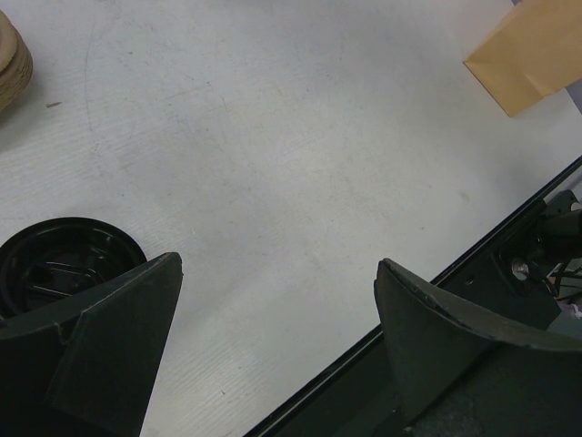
Euclidean distance to the black lid from fingertips	18 cm.
